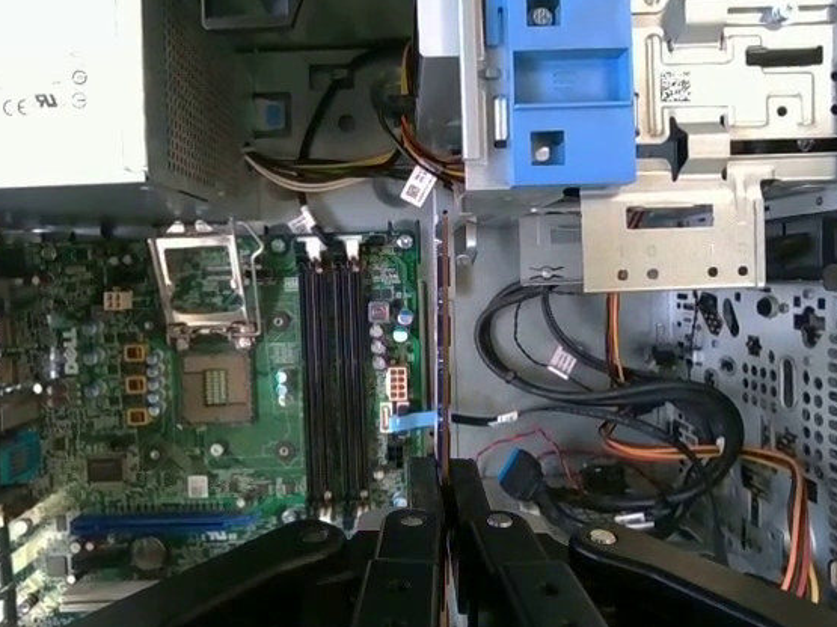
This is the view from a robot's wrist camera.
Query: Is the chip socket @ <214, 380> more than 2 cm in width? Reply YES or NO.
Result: YES
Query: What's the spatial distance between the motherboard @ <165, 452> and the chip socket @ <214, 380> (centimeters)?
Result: 5.3
